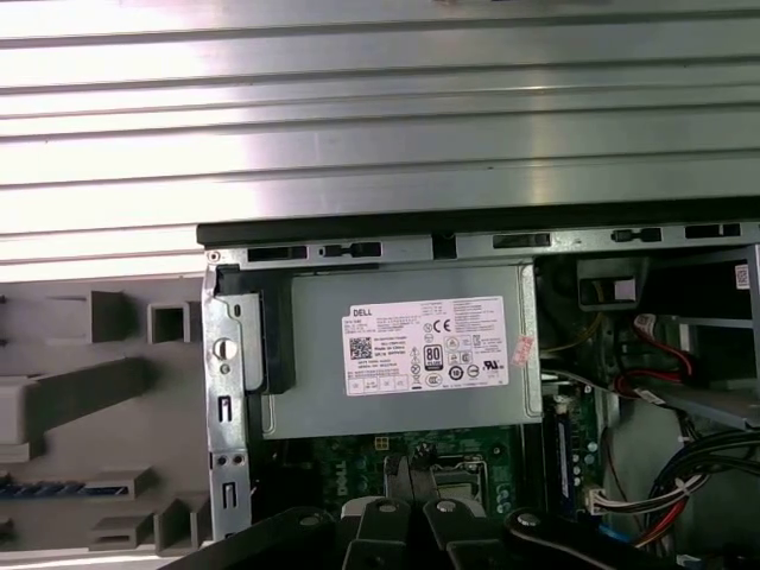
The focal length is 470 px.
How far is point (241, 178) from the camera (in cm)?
38.2
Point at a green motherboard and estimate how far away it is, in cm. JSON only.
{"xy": [356, 457], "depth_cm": 35.8}
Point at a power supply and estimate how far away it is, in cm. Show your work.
Pixel: (398, 361)
Edge pixels: (295, 354), (525, 340)
Size in the image = √((525 − 295)² + (354 − 340)²) = 230 px
Physical size ≈ 10.9 cm
Depth = focal length × physical size ÷ size in the image = 470 × 10.9 ÷ 230 = 22.3 cm
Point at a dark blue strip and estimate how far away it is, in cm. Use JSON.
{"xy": [58, 489], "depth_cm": 34.8}
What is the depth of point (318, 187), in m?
0.383
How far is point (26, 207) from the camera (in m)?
0.378
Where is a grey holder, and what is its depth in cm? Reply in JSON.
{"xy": [70, 393], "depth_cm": 27.4}
